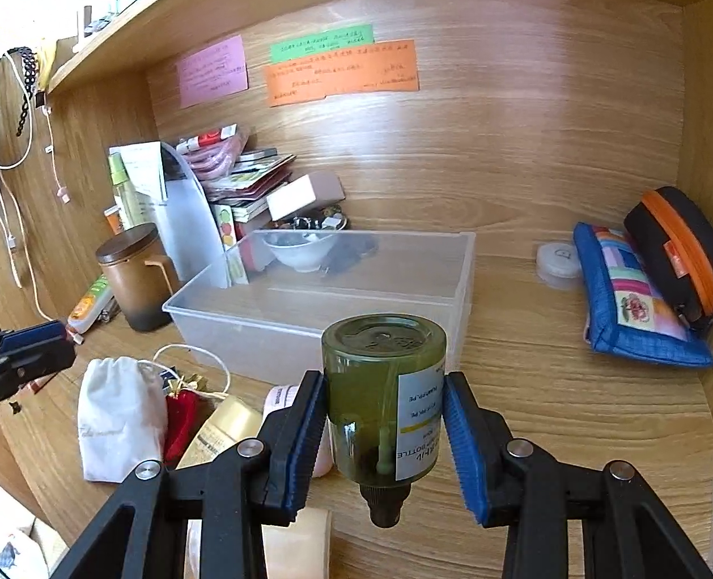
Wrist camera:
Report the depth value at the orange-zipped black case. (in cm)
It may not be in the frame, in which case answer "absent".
About 19.2 cm.
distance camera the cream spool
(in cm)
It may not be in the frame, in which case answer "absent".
absent
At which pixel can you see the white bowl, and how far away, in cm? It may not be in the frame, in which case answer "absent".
<300, 254>, 39.8 cm
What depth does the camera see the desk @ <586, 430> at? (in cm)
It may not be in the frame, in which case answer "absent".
About 20.1 cm.
